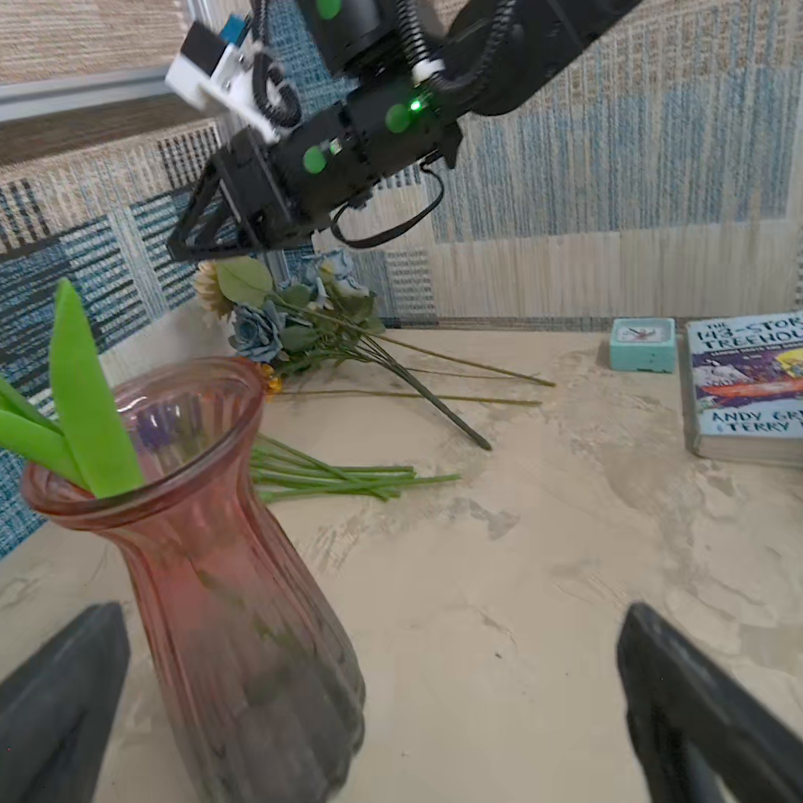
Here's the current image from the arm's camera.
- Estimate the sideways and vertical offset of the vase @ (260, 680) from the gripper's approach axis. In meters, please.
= left 0.05, down 0.15
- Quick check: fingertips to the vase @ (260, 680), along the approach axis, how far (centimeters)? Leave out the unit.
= 8
